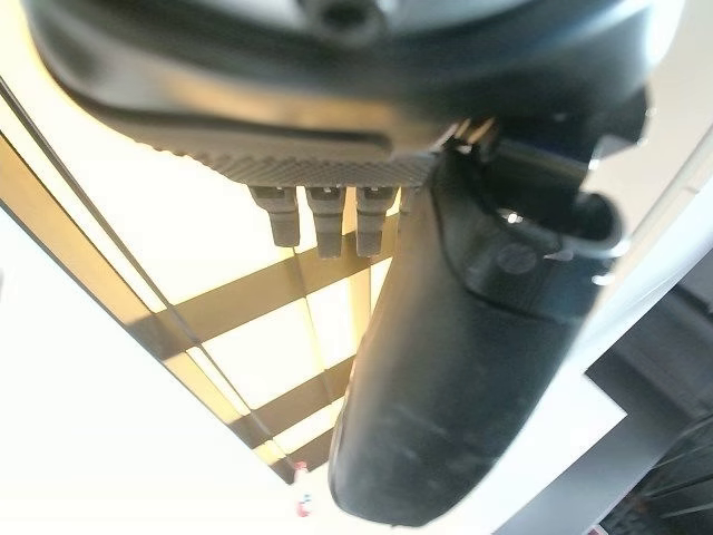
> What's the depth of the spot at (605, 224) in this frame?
About 5.3 centimetres.
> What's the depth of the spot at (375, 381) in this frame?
About 7.6 centimetres.
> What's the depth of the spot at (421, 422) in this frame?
About 7.1 centimetres.
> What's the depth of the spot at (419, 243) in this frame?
About 6.1 centimetres.
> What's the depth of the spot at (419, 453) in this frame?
About 7.5 centimetres.
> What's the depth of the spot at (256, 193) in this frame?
About 11.6 centimetres.
